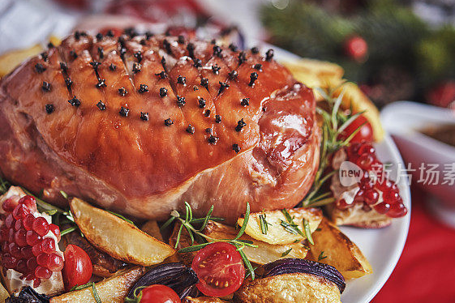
(1) The cherry tomato near column 218, row 269 is less than 200 mm from camera, true?
A) No
B) Yes
Solution: A)
(2) What distance is there between the golden potato wedge near column 250, row 252 and the rosemary sprig near column 329, row 145?
A) 177 mm
B) 46 mm
C) 113 mm
D) 73 mm
Solution: C)
(3) How far back from the lens is the golden potato wedge near column 250, row 252?
A) 277 mm
B) 406 mm
C) 189 mm
Solution: B)
(4) Check if the point at column 411, row 278 is closer to camera than the clove studded ham near column 157, row 125.
A) Yes
B) No
Solution: B)
